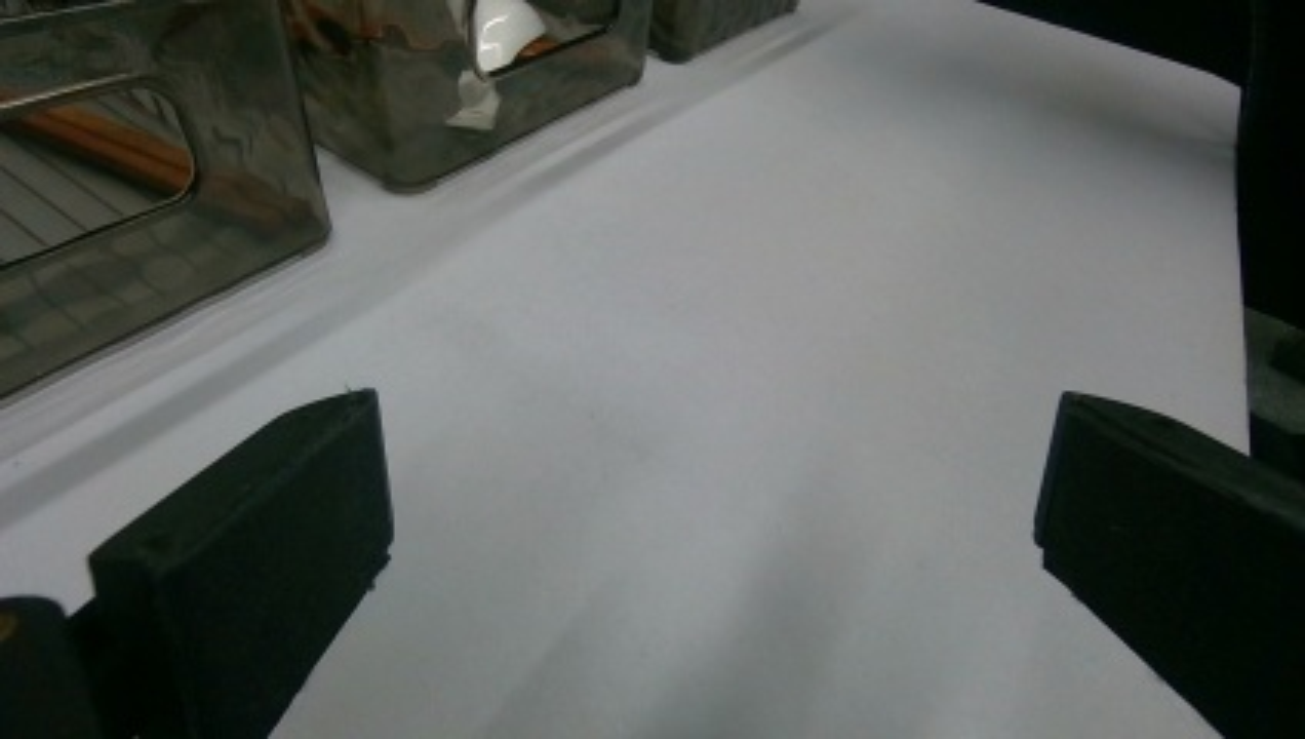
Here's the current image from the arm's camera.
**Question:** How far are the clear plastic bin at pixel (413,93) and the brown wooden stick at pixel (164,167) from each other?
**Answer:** 79 mm.

